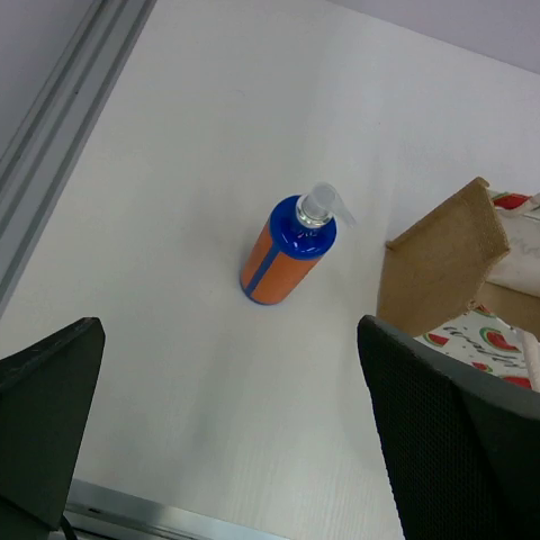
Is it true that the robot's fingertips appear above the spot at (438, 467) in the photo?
yes
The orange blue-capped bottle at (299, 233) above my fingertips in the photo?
yes
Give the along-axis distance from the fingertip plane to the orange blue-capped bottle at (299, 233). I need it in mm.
158 mm
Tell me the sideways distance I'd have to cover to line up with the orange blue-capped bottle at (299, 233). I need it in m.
right: 0.055 m
